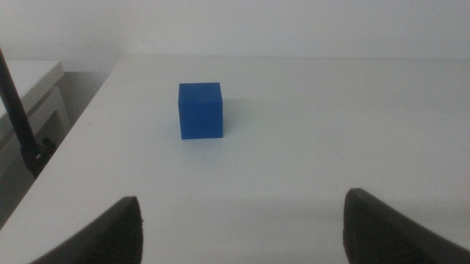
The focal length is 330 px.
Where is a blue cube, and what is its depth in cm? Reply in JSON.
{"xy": [201, 110], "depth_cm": 37.9}
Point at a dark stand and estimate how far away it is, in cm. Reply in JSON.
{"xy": [17, 116], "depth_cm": 43.2}
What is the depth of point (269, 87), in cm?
52.3
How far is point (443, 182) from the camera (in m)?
0.342
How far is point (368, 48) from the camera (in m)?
0.615
